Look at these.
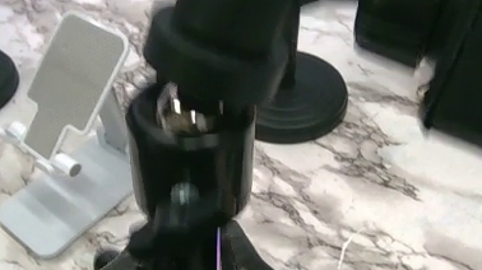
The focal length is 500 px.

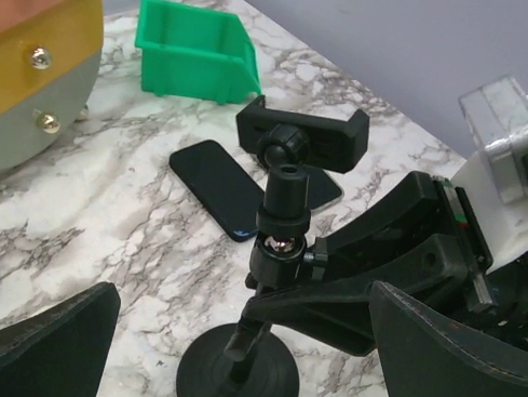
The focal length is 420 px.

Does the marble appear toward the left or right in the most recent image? Left
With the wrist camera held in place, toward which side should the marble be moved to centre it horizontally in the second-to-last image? Left
